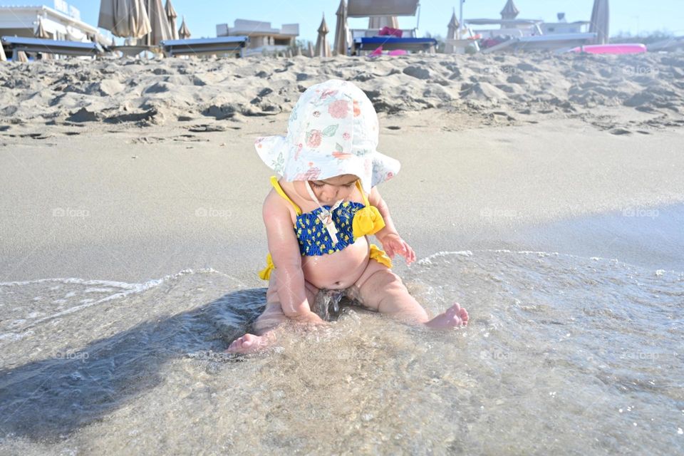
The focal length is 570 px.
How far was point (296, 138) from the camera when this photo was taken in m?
1.83

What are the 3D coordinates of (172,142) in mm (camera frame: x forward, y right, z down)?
(4410, -1311, -665)

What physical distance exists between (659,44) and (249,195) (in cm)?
1492

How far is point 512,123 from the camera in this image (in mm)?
5285

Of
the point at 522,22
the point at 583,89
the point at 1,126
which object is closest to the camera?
the point at 1,126

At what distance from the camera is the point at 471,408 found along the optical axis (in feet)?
4.50

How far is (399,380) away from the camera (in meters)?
1.50

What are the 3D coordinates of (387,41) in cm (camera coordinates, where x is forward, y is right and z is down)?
(1105, 89, -361)

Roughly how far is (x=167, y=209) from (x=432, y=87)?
433 cm

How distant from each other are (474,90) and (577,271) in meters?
4.62

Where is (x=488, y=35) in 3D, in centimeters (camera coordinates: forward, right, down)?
(2052, 528, -694)

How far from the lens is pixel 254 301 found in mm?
2133

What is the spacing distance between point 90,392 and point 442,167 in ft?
9.53

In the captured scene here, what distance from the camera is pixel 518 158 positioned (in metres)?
4.21

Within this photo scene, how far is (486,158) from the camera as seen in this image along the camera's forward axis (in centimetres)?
415

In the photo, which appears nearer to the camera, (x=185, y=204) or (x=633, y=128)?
(x=185, y=204)

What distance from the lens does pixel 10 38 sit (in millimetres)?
11000

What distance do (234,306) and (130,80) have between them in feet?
18.8

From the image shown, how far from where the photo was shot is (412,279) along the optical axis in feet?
7.57

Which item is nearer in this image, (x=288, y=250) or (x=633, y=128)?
(x=288, y=250)

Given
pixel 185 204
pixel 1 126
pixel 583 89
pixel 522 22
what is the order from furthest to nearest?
pixel 522 22 → pixel 583 89 → pixel 1 126 → pixel 185 204

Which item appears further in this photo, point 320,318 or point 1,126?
point 1,126

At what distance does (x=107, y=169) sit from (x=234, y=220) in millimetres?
1308
